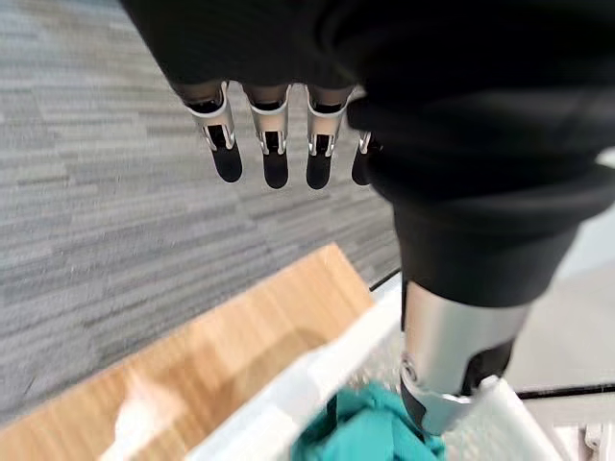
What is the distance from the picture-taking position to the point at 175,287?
66.6 centimetres

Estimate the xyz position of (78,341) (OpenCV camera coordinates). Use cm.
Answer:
(-41.3, 16.6, 53.6)

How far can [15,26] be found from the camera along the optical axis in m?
0.768

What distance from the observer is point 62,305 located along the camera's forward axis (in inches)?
21.64

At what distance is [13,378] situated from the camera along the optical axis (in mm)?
473

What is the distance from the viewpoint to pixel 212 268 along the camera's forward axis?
73.1 cm

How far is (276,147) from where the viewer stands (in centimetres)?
16.3

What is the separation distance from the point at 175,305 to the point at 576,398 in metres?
0.655

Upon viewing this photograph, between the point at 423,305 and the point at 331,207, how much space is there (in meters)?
0.961

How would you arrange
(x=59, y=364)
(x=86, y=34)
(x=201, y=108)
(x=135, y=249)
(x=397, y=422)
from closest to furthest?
(x=201, y=108), (x=397, y=422), (x=59, y=364), (x=135, y=249), (x=86, y=34)

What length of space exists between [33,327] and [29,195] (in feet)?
0.922

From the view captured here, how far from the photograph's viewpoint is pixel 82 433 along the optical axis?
0.199 metres

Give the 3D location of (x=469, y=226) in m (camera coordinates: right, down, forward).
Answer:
(0.031, -0.004, 0.058)

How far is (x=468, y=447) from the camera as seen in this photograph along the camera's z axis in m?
0.221

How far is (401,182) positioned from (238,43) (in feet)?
0.148

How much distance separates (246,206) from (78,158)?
0.398 meters

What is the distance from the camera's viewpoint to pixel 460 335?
7.5 cm

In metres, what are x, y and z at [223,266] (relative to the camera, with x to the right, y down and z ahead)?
(-0.217, 0.045, 0.745)

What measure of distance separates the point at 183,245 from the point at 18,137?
414mm

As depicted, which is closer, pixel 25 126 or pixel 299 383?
pixel 299 383

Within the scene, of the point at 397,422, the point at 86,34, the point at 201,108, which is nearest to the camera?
the point at 201,108

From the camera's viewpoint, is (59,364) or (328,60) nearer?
(328,60)
